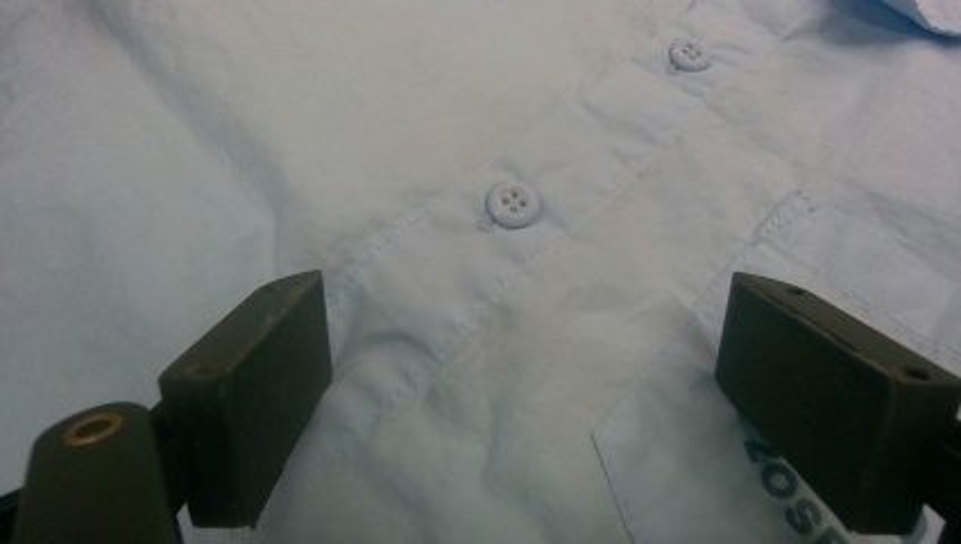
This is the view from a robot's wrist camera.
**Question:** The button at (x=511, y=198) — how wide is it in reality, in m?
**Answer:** Something like 0.012 meters.

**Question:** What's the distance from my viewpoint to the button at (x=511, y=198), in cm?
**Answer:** About 11.8 centimeters.

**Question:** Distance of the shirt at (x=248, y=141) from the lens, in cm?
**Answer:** 12.7 centimeters, roughly.

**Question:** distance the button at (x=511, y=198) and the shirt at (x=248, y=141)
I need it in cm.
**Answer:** They're about 7.0 centimeters apart.

